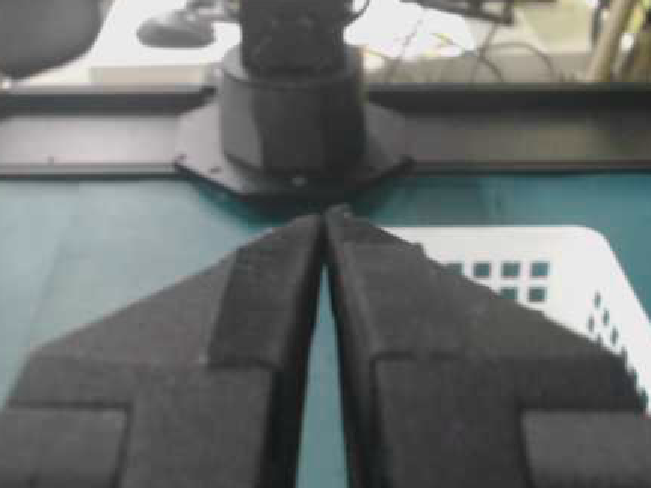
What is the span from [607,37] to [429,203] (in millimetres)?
368

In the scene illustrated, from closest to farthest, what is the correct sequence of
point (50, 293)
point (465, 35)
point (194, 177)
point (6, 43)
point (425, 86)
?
point (50, 293) < point (194, 177) < point (425, 86) < point (465, 35) < point (6, 43)

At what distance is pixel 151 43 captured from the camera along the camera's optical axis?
3.790ft

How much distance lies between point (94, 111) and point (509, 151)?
385 millimetres

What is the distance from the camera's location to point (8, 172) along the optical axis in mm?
798

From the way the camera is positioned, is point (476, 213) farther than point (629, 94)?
No

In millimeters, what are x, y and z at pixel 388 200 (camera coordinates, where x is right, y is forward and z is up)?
(50, 783, 35)

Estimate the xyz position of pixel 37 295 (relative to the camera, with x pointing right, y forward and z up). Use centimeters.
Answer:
(-19.5, 65.9, -3.5)

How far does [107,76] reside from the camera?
3.670 ft

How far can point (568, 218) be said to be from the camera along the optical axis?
765 millimetres

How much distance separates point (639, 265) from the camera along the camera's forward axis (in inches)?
27.98

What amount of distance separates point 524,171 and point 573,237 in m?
0.312

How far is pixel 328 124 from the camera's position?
2.483ft

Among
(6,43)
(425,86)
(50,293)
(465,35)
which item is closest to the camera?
(50,293)

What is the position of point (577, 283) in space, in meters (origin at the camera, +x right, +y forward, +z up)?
(0.134, 0.530, -0.021)

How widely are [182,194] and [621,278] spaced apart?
401 millimetres

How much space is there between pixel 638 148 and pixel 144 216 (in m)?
0.436

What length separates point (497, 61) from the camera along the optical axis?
1113mm

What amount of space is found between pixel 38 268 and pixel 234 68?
8.61 inches

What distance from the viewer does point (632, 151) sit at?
0.868 metres

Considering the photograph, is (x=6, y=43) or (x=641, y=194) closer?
(x=641, y=194)

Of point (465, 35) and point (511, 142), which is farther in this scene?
point (465, 35)

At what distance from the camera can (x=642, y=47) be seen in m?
1.037
